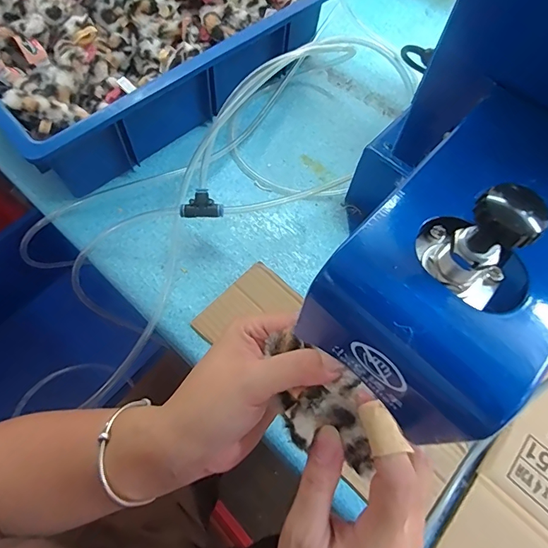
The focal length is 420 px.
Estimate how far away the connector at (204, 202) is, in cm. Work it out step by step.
Endpoints: (179, 209), (223, 209)
Actual span ~ 4.8 cm
Span in pixels = 223 - 179 = 44 px
Depth = focal length * actual span / span in pixels = 420 * 4.8 / 44 = 45.8 cm
